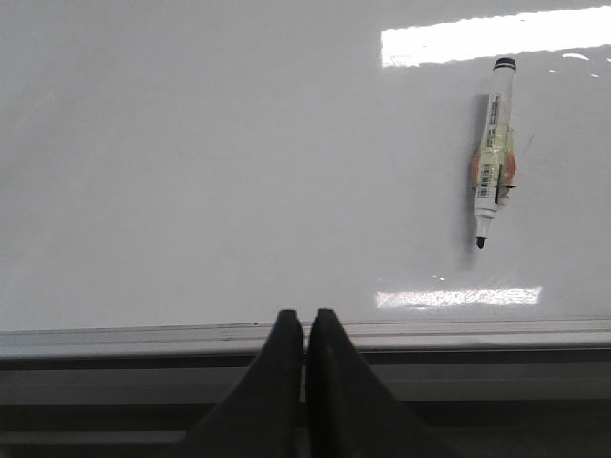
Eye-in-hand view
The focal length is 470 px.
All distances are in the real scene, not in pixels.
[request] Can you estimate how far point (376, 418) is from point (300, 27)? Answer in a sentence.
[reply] The 3D distance between point (300, 27) and point (376, 418) comes to 362 mm.
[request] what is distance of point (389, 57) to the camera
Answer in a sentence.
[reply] Point (389, 57) is at a depth of 371 mm.
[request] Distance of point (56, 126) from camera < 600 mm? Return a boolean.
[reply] True
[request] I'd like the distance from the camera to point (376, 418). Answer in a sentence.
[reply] Point (376, 418) is at a depth of 71 mm.
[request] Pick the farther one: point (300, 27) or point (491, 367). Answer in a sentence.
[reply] In this photo, of point (300, 27) and point (491, 367), the more distant one is point (300, 27).
